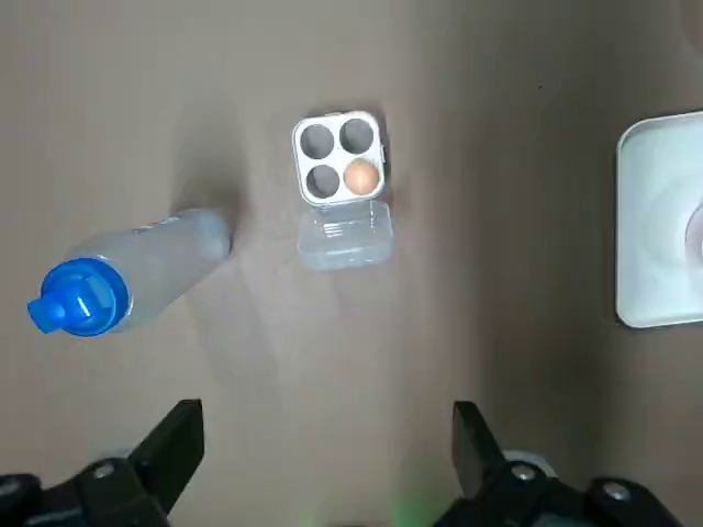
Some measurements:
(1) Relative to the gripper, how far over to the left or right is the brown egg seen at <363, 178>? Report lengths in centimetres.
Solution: 1.3 centimetres right, roughly.
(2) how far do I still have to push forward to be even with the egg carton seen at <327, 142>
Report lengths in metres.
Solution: The egg carton seen at <327, 142> is 0.376 metres ahead.
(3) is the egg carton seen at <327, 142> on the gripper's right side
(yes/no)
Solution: no
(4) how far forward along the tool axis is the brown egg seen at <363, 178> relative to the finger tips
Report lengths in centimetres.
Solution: Approx. 34.4 centimetres.
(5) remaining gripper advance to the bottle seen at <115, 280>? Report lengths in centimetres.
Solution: Close to 17.5 centimetres.
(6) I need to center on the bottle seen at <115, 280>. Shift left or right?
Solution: Looks like left.
